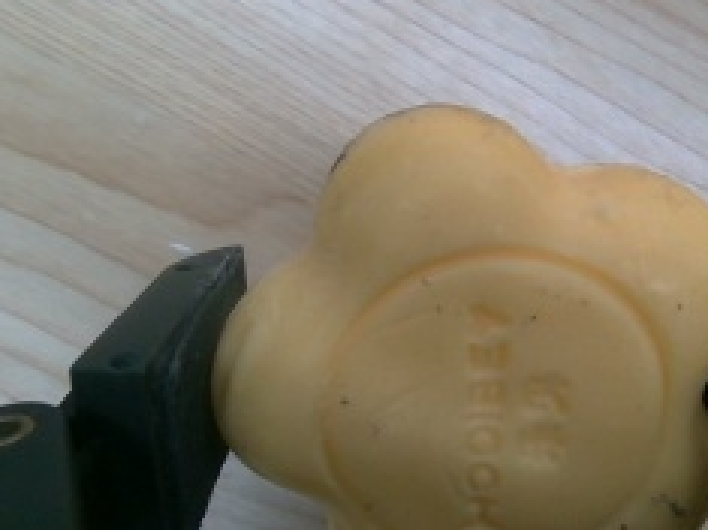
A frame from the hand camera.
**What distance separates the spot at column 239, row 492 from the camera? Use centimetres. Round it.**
Approx. 13 centimeters

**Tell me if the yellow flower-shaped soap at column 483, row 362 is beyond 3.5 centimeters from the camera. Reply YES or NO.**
YES

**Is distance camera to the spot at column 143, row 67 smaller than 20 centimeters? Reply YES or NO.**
YES

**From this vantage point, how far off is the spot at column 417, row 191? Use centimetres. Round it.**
Approx. 6 centimeters

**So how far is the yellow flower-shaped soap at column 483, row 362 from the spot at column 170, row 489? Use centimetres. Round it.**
Approx. 4 centimeters

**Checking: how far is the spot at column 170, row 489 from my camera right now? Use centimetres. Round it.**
Approx. 7 centimeters

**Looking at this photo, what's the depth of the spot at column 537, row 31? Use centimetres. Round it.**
Approx. 12 centimeters

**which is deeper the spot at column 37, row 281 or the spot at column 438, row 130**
The spot at column 37, row 281

